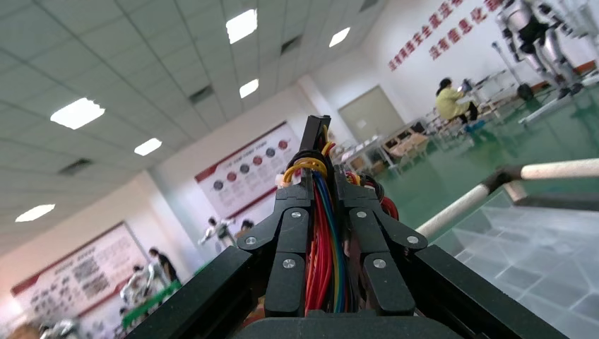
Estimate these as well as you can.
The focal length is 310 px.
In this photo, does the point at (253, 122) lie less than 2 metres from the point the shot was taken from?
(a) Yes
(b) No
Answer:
b
